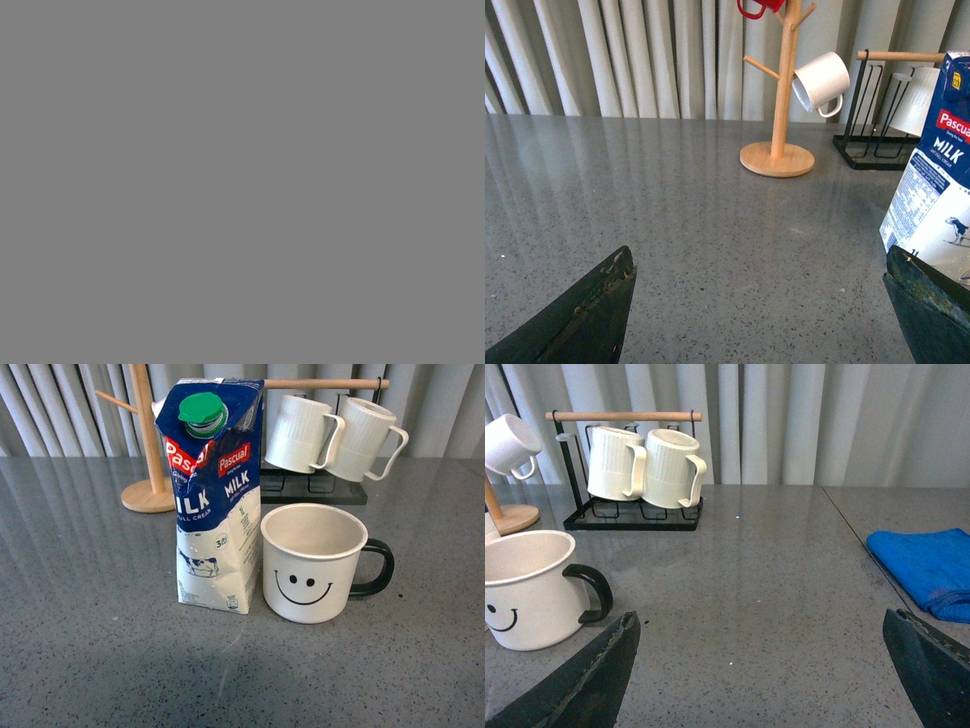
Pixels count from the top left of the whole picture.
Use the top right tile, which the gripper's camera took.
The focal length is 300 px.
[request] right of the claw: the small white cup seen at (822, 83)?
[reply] Yes
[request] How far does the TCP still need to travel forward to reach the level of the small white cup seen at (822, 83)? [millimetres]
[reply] 369 millimetres
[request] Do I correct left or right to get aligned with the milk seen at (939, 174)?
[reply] Right
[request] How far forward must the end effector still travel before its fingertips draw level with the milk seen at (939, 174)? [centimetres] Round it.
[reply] 15 centimetres
